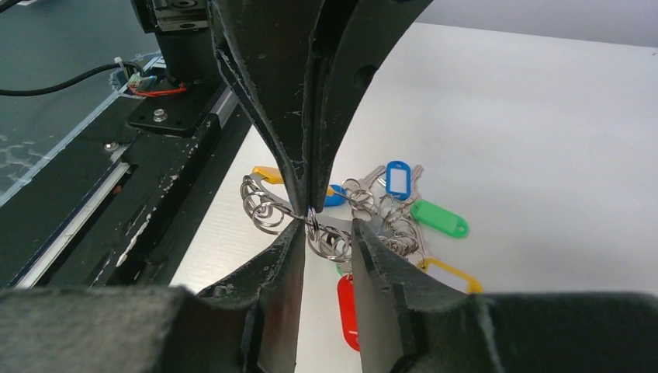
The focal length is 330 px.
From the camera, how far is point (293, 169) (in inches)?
4.95

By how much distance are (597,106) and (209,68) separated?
0.46 meters

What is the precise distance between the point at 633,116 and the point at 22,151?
0.64 metres

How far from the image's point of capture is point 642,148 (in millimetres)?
347

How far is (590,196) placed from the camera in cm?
30.2

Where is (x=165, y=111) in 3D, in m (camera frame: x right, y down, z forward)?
(-0.173, -0.078, 0.345)

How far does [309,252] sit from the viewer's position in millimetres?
253

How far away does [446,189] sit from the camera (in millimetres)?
302

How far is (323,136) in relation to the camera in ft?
0.38

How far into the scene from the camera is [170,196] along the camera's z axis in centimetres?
28.9

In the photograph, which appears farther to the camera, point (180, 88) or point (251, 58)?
point (180, 88)

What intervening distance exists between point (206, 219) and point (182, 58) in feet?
0.61

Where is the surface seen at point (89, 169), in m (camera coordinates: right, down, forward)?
(-0.217, -0.015, 0.296)

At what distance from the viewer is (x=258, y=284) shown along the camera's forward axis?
7.8 cm

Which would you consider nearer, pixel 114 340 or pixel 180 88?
pixel 114 340

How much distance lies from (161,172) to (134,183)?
0.078 ft

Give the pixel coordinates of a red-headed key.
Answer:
[349,304]

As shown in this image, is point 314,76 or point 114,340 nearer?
point 114,340
